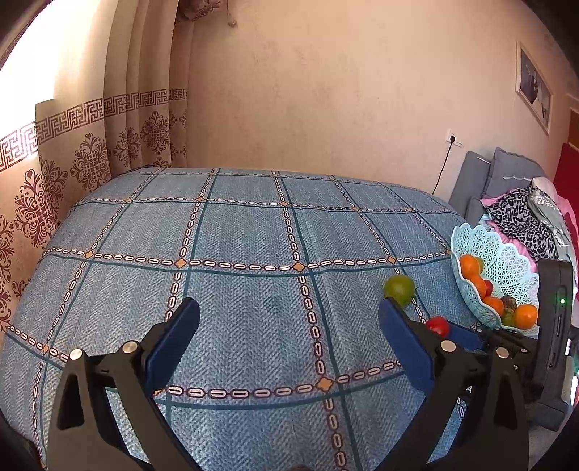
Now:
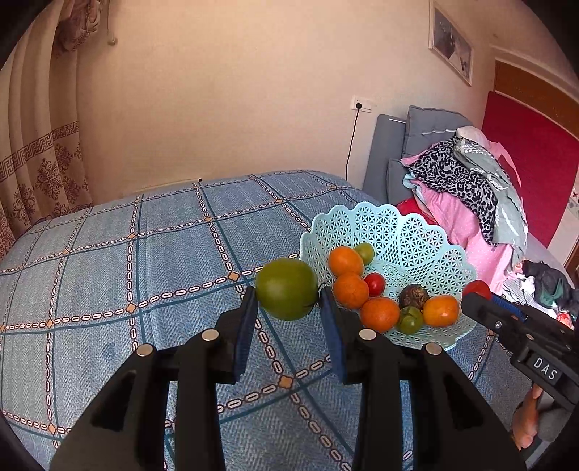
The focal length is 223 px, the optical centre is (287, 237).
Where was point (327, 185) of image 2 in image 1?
[441, 207]
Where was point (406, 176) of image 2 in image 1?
[483, 216]
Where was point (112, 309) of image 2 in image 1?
[274, 264]
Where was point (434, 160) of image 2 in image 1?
[510, 206]
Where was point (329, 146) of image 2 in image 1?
[421, 172]
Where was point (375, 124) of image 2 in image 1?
[463, 160]
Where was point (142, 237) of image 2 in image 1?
[297, 208]
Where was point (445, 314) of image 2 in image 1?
[529, 316]
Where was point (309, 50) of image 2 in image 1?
[416, 75]
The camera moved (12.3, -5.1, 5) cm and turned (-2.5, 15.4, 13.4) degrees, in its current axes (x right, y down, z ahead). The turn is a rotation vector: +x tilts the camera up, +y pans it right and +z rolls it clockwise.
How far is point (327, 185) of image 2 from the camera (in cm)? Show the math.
Same point in image 1: (441, 207)
Lens distortion: too large to triangulate
Depth by eye ≈ 45.2 cm
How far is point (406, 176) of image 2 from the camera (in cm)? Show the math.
Same point in image 1: (483, 216)
Lens distortion: too large to triangulate
Depth by eye ≈ 125.5 cm
